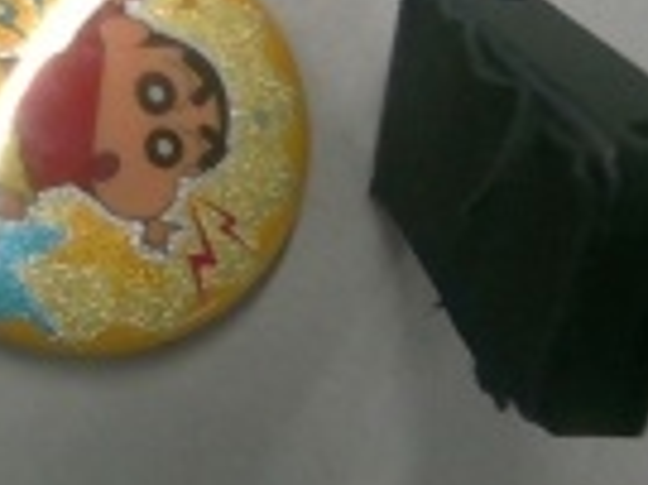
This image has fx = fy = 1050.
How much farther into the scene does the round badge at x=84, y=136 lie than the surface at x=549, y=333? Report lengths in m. 0.02 meters
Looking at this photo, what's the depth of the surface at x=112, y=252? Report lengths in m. 0.10 meters
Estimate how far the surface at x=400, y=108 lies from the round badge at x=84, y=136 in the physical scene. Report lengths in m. 0.03 meters
